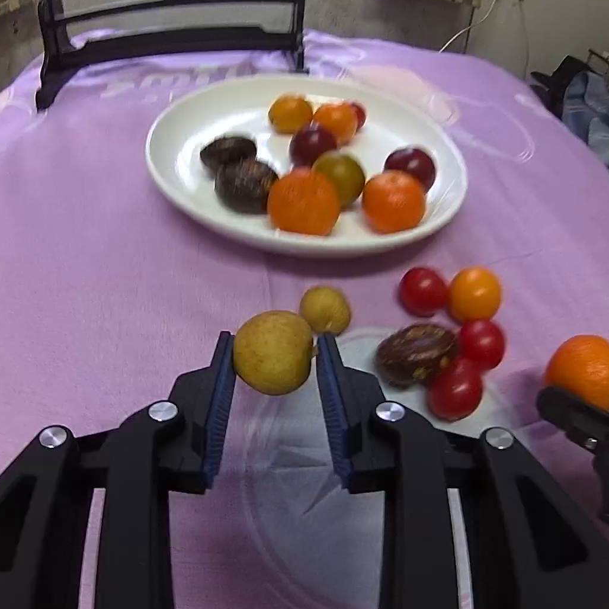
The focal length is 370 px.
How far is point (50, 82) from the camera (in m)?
0.39
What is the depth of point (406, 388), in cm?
17.6
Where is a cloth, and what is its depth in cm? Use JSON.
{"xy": [35, 287], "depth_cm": 20.1}
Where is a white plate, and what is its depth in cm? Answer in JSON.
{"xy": [215, 111], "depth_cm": 32.7}
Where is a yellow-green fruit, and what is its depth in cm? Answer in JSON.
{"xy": [275, 343], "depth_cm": 11.3}
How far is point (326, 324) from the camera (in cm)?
18.4
